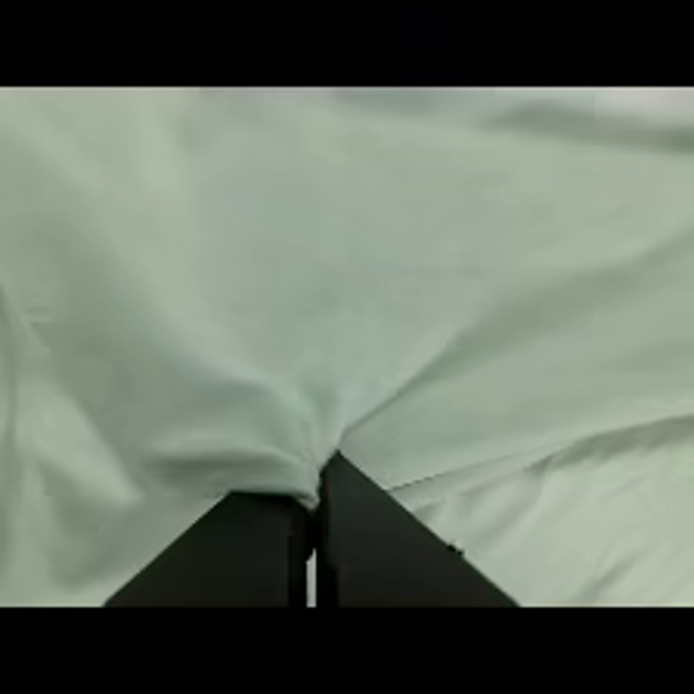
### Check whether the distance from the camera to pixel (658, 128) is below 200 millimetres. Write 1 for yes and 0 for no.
0

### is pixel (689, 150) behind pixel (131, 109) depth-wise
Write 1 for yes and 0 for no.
1

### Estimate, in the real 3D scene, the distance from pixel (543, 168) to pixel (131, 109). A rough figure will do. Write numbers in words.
one hundred sixty-five millimetres

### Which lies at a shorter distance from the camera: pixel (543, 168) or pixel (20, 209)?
pixel (20, 209)

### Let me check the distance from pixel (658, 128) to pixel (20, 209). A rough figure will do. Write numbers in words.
two hundred sixty millimetres

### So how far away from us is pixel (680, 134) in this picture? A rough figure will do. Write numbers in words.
three hundred twenty-seven millimetres

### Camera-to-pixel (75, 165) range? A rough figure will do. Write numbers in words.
two hundred fourteen millimetres

